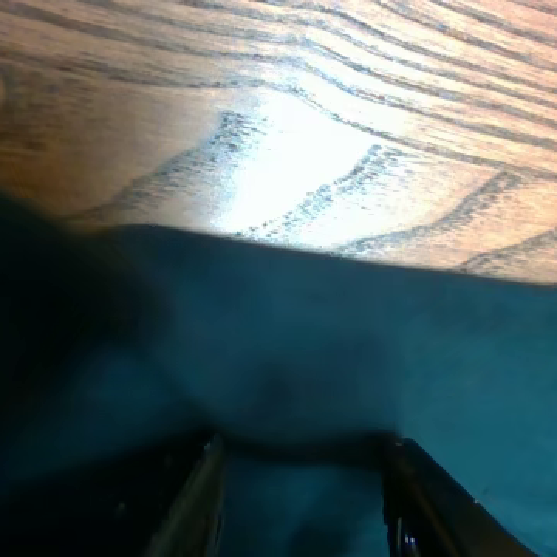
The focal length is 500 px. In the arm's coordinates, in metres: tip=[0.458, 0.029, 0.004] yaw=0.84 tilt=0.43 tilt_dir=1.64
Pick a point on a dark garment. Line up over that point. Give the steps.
Dark garment: at (30, 347)
Where the gripper would land: (286, 429)
Gap right in the image ≈ -0.048 m
Gap up in the image ≈ 0.022 m
Image right, in the arm's axes = (cos(yaw), sin(yaw)) = (cos(0.84), sin(0.84)) = (0.667, 0.745)
Image up, in the arm's axes = (-sin(yaw), cos(yaw)) = (-0.745, 0.667)
Move = gap right × image right + gap up × image up = -0.048 × (0.667, 0.745) + 0.022 × (-0.745, 0.667) = (-0.048, -0.021) m
Target = tip + move = (0.458, 0.029) + (-0.048, -0.021) = (0.410, 0.008) m
Length of the move = √((-0.048)² + (-0.021)²) = 0.052 m
Lined up to begin with (within 0.02 m)? 0.052 ≥ 0.02, so no
